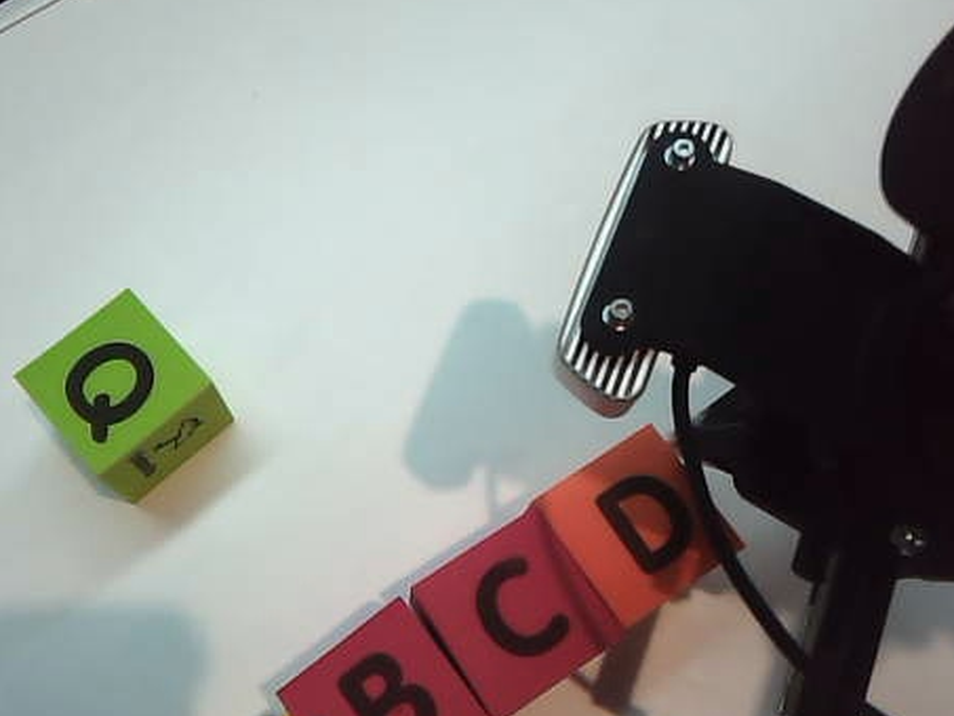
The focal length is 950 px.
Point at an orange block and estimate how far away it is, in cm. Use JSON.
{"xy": [622, 514], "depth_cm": 31.6}
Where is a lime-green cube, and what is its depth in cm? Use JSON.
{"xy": [135, 405], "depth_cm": 33.9}
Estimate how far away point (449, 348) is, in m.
0.397
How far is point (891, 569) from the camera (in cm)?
23.3
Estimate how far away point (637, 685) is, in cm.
35.3
